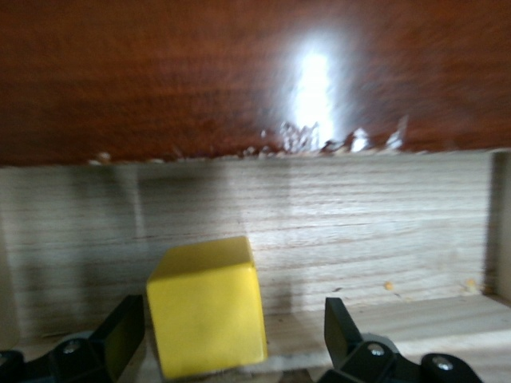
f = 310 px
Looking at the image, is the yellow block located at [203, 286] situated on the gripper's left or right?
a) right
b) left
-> b)
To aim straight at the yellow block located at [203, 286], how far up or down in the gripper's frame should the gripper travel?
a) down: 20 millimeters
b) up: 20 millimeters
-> b)
